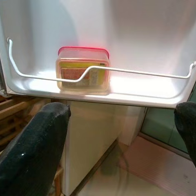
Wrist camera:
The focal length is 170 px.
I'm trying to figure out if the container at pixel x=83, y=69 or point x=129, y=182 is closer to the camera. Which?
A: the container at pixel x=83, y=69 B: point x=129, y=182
A

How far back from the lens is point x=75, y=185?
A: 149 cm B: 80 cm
B

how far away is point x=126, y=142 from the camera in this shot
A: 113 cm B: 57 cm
A

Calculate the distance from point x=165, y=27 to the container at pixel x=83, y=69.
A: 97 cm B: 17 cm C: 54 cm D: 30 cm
B

